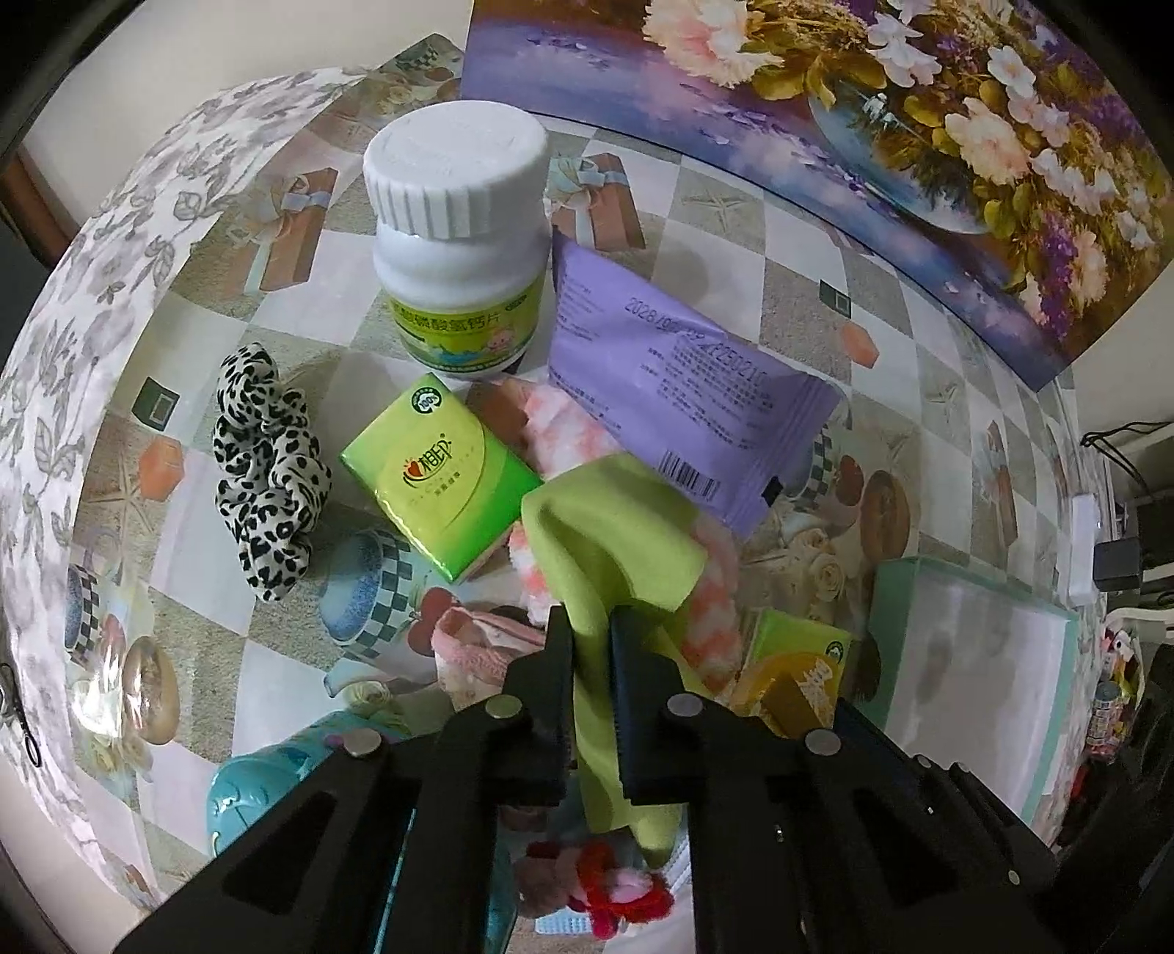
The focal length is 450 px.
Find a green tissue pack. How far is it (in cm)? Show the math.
Location: (441, 485)
Edge pixels: (393, 523), (490, 430)
Size in the image = √((490 − 393)² + (523 − 430)²) = 134 px
Real size ≈ 4.7 cm
Depth = focal length × real size / size in the image = 450 × 4.7 / 134 = 15.8 cm
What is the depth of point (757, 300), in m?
0.215
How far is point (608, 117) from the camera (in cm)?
22.1
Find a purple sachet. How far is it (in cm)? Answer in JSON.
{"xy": [683, 397], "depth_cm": 11.7}
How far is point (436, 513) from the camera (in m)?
0.145
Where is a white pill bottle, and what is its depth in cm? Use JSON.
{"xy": [459, 235], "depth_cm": 9.8}
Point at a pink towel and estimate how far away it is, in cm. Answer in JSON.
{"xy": [478, 646], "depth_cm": 14.3}
